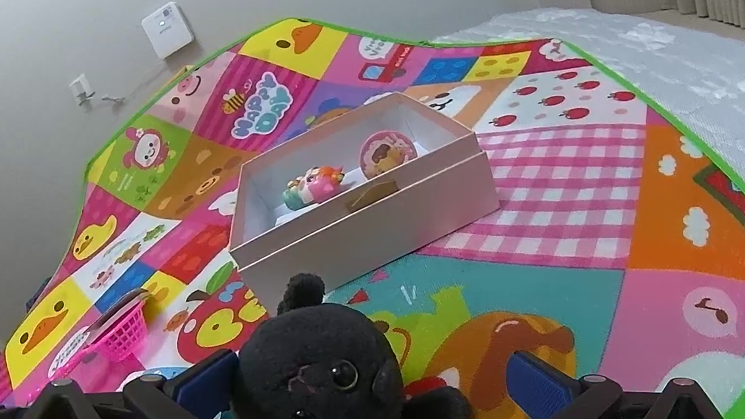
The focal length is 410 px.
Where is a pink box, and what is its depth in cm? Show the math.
Location: (415, 203)
Edge pixels: (230, 252), (475, 136)
Span in pixels = sqrt((475 - 230)^2 + (252 - 136)^2) = 271 px
Physical span: about 19.3 cm
Depth = focal length * physical span / span in pixels = 410 * 19.3 / 271 = 29.2 cm
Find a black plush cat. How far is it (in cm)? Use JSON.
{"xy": [318, 394], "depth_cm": 12.3}
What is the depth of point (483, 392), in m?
0.192
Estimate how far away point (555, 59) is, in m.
0.521
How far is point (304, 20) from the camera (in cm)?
78.3
